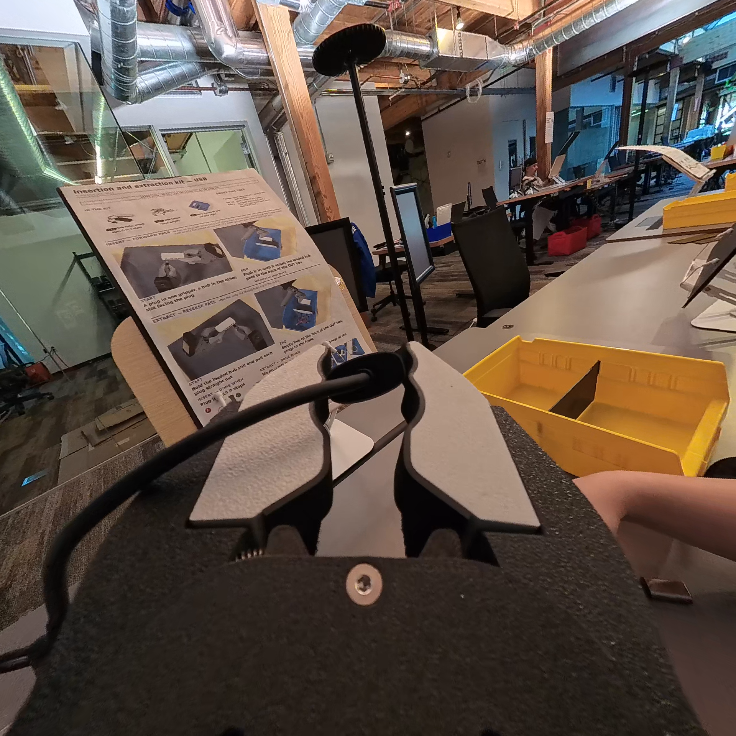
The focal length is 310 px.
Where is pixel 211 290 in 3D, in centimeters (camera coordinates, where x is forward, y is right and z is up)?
(42.6, -21.7, 10.7)

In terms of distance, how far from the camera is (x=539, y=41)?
14.440ft

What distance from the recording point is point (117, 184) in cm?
44.6

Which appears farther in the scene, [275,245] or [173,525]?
[275,245]

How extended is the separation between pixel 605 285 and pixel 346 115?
216.74 inches

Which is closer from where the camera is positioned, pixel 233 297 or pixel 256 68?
pixel 233 297

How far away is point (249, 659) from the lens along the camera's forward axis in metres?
0.042

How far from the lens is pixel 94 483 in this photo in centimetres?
205.9

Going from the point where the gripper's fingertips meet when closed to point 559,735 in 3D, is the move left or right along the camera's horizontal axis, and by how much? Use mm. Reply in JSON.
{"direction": "right", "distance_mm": 24}

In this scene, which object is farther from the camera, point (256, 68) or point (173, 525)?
point (256, 68)

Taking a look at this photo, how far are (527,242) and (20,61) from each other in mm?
5146

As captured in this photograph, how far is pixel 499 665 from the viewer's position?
0.136 ft

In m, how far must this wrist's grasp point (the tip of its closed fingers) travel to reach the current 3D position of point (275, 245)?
0.421

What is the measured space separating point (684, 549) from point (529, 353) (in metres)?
0.358

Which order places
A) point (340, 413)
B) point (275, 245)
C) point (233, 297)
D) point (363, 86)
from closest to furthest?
point (233, 297) < point (275, 245) < point (340, 413) < point (363, 86)

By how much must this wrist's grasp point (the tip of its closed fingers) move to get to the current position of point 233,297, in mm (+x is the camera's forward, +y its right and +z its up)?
(295, -191, 92)

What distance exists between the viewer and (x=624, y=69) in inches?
194.43

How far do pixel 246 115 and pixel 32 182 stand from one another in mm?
3474

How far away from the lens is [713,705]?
0.229 m

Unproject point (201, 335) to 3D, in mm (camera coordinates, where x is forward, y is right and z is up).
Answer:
(410, -222, 43)

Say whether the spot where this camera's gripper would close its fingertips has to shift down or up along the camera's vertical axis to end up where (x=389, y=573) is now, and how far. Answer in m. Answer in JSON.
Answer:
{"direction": "down", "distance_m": 0.042}

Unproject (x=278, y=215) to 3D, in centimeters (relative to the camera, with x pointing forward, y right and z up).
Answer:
(52.1, -15.2, 25.8)

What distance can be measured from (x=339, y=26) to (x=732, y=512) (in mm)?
5506

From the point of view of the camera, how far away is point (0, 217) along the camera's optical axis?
450.2cm

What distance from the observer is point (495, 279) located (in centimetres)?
146.9

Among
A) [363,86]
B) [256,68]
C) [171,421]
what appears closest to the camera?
[171,421]

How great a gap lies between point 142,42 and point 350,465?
11.789ft
